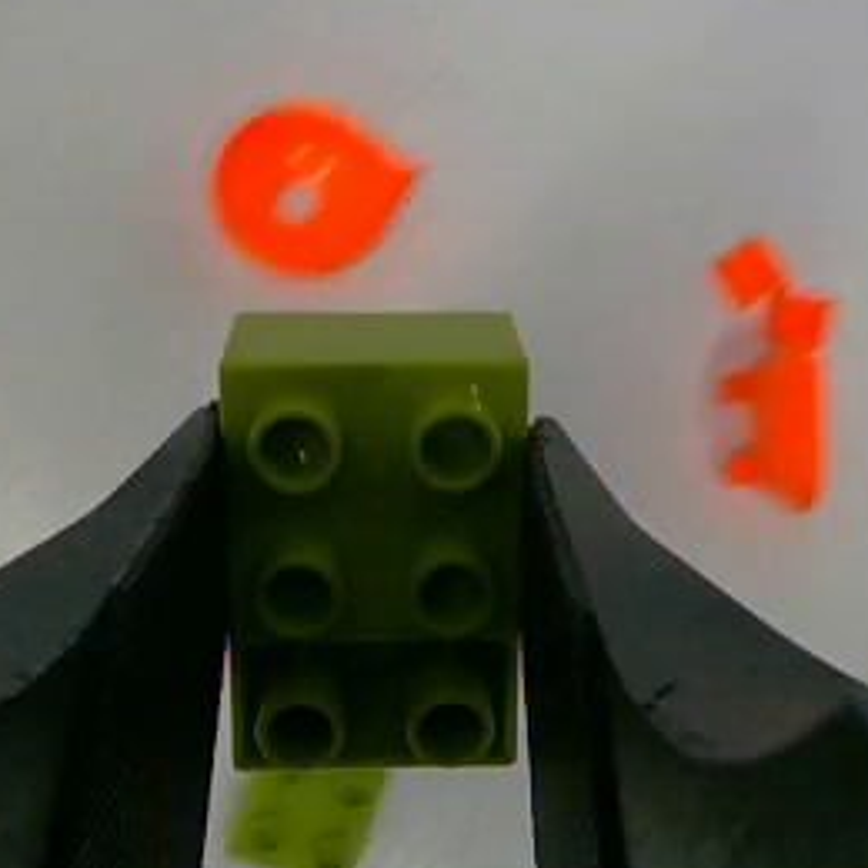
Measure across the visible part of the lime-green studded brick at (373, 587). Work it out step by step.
Real size ≈ 4.9 cm
Edges: (373, 315), (373, 762)
Size in pixels = 762 − 315 = 447 px
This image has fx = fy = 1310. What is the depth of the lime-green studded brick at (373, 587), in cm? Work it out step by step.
Distance = focal length × real size / size in pixels = 1310 × 4.9 / 447 = 14.4 cm
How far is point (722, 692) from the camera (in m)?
0.074
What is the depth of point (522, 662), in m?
0.134
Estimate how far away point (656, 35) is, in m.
0.405
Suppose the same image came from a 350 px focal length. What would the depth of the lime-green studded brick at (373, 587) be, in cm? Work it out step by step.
Distance = focal length × real size / size in pixels = 350 × 4.9 / 447 = 3.8 cm
